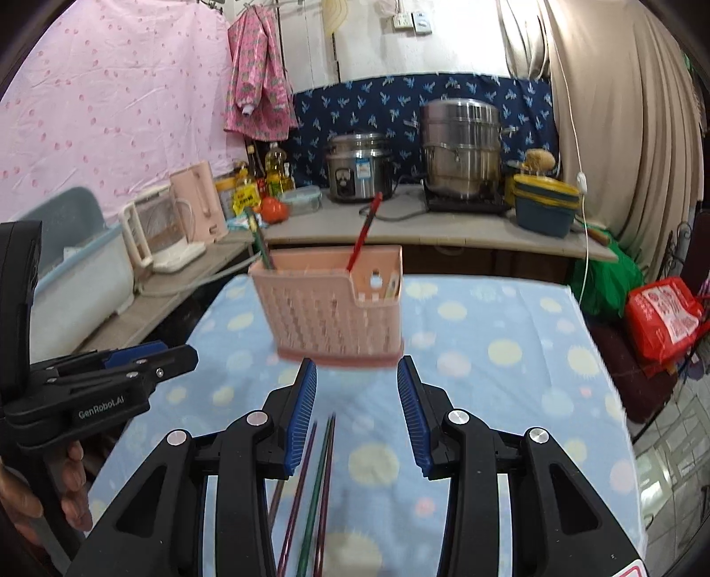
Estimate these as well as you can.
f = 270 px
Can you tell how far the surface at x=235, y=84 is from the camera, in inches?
32.1 in
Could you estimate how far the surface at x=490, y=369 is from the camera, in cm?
32.9 cm
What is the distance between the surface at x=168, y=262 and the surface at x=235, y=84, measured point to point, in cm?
85.1 cm
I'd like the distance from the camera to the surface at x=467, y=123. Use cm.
63.3 cm
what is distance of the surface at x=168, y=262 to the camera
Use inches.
22.7 in
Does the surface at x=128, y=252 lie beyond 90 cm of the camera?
no
